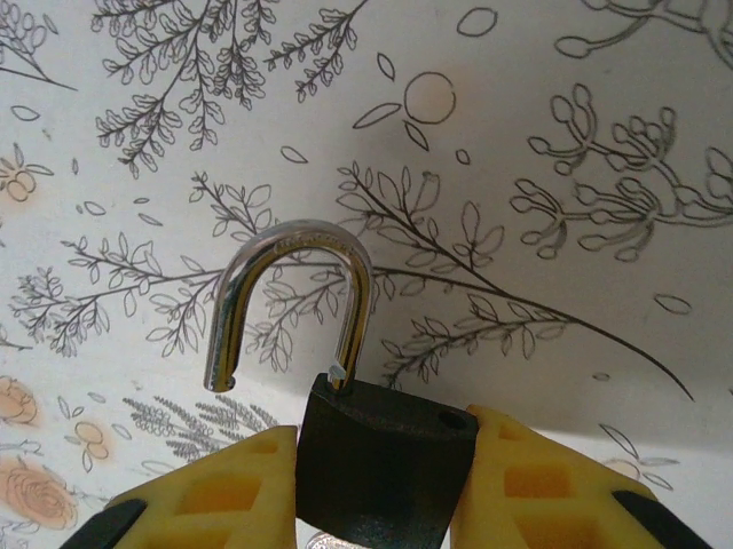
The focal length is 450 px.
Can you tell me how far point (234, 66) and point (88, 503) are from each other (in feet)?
0.468

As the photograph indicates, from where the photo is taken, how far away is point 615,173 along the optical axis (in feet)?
0.253

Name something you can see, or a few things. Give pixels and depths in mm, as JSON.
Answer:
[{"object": "small black padlock", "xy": [384, 475], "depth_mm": 79}]

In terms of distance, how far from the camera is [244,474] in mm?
71

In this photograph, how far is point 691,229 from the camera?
7.8 cm

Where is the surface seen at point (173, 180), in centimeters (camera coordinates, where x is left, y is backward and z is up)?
(4.2, -9.4, 2.0)

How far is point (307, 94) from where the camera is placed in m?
0.083

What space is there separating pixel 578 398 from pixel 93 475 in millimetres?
140

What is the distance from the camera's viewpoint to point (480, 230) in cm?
8.5

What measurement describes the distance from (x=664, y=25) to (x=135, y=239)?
0.357 ft

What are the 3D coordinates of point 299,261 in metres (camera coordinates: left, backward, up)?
(0.015, -0.095, 0.003)

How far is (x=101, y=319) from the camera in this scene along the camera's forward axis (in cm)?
11.2

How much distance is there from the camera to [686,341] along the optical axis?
3.34 inches

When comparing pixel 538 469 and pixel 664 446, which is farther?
pixel 664 446

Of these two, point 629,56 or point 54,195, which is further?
point 54,195

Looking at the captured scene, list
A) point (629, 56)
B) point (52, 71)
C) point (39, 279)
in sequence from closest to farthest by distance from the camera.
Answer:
point (629, 56) → point (52, 71) → point (39, 279)

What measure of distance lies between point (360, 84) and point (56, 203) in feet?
0.251

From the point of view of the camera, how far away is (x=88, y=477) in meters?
0.137
